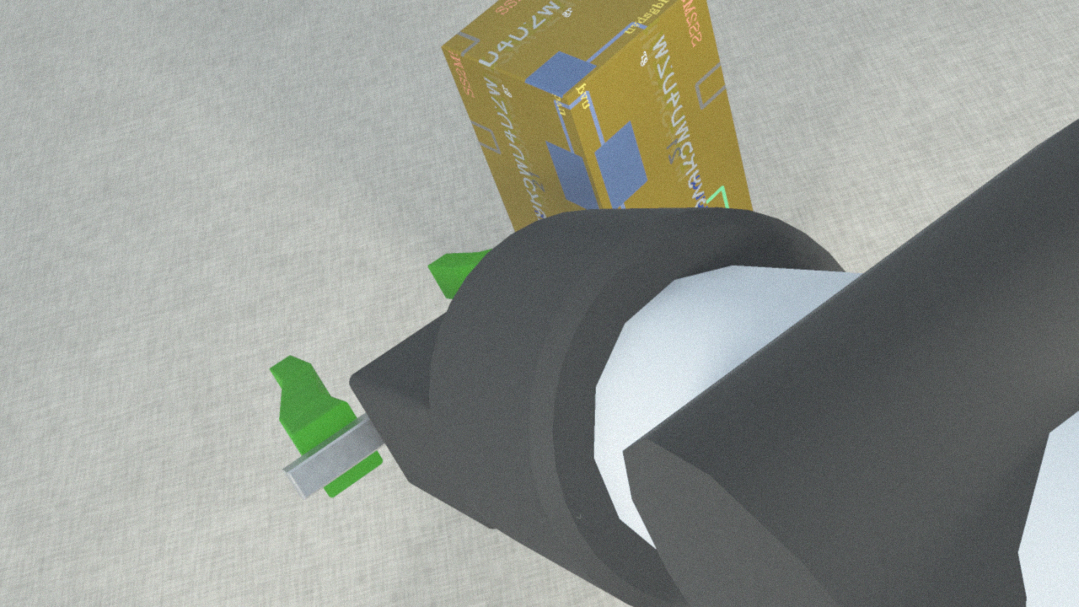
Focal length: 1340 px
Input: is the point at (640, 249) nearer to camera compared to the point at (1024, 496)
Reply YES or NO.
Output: NO
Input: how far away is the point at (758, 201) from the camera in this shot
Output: Maybe 0.666 metres.
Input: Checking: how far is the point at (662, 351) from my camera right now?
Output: Somewhere near 0.211 metres.
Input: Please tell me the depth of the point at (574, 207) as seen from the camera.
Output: The depth is 0.507 metres.
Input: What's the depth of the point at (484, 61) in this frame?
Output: Roughly 0.482 metres.
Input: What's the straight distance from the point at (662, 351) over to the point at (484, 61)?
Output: That's roughly 0.289 metres.
